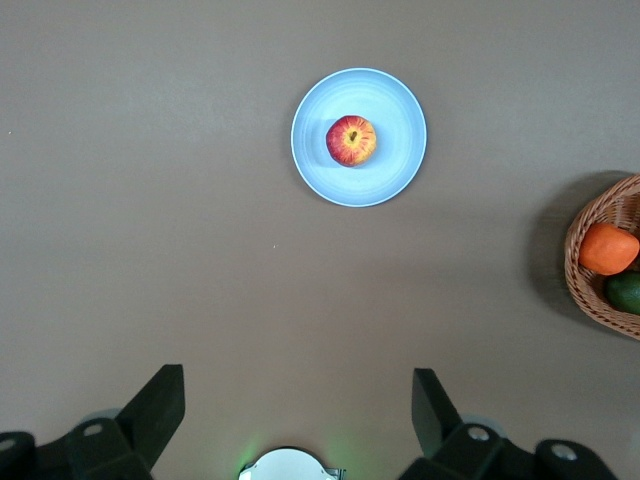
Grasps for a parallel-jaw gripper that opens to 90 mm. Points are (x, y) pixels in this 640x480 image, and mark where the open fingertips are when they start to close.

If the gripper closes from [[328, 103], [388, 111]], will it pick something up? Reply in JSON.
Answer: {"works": false, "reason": "slips"}

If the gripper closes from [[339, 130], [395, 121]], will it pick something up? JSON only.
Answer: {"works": false, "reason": "finger_hits_object"}

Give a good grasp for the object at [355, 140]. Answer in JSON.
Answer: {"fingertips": [[331, 116], [367, 166]]}

